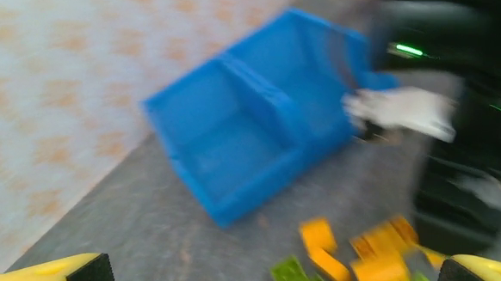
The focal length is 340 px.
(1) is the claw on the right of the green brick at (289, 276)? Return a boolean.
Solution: False
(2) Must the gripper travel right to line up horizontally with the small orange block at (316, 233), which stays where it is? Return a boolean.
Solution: True
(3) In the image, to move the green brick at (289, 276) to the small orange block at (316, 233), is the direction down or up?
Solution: Up
